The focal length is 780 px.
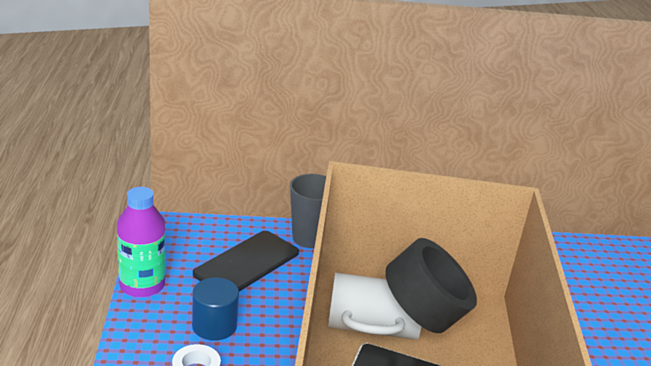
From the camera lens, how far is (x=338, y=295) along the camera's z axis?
0.910 meters

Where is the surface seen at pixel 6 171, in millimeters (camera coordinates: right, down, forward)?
(-990, -35, 2417)

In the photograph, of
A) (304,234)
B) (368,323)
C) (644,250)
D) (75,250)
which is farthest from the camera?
(75,250)

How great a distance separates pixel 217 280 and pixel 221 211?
1.697 ft

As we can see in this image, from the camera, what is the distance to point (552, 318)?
807mm

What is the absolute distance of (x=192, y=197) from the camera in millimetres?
1415

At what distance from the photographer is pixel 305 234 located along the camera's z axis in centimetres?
107.9

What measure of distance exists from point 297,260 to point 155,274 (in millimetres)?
202

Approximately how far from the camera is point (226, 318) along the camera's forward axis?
0.900m

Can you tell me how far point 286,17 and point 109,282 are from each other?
1.046m

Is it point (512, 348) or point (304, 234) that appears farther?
point (304, 234)

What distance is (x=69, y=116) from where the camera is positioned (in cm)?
277.5

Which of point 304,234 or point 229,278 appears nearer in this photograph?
point 229,278

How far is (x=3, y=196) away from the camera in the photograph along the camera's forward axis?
2.298 meters

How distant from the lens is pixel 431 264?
936 millimetres

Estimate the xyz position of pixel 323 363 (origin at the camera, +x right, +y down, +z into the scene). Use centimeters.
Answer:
(-0.2, 20.8, 89.5)

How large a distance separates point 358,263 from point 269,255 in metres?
0.122
